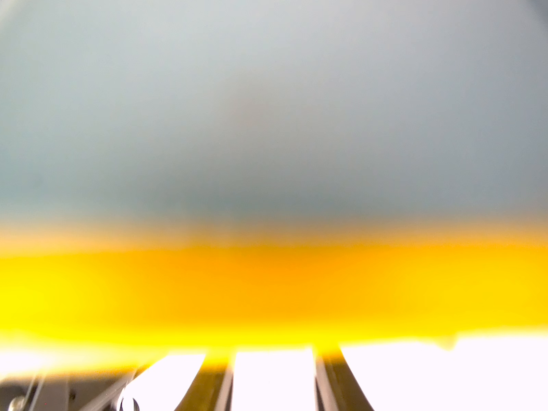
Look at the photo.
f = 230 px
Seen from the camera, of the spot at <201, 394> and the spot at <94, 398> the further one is the spot at <94, 398>.
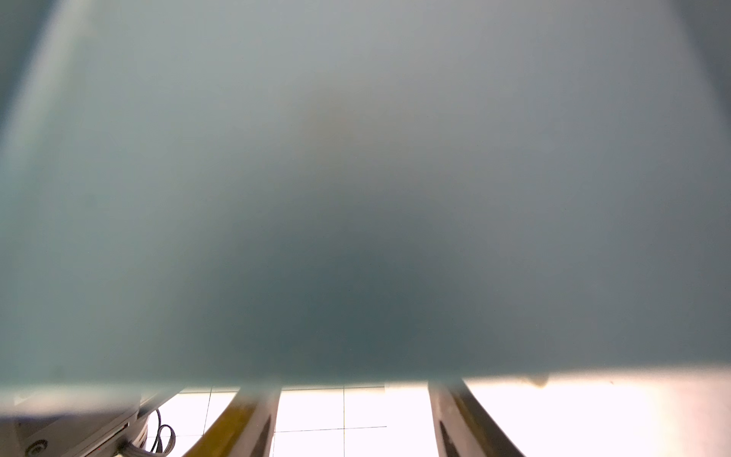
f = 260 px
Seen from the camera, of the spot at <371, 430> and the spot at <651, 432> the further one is the spot at <371, 430>.
